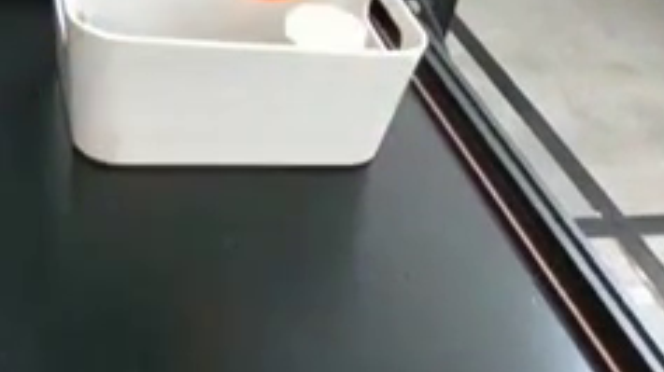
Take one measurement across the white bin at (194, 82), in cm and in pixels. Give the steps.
Physical size ≈ 19.9 cm
Edge pixels: (61, 26), (422, 31)
Size in the image = √((422 − 61)² + (31 − 26)²) = 361 px
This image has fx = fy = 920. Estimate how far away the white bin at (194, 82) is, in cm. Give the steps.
Distance from the camera = focal length × physical size ÷ size in the image = 920 × 19.9 ÷ 361 = 50.7 cm
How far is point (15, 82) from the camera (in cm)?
52.7
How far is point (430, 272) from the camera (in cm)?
49.1
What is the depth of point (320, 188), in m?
0.523
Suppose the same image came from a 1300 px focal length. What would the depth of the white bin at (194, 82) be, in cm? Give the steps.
Distance from the camera = focal length × physical size ÷ size in the image = 1300 × 19.9 ÷ 361 = 71.7 cm
